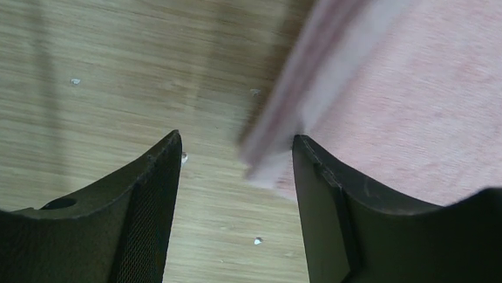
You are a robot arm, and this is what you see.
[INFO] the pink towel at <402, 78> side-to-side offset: 8 centimeters right
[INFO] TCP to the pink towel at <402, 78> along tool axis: 3 centimeters
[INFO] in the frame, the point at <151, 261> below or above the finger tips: below
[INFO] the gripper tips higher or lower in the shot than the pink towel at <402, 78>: lower
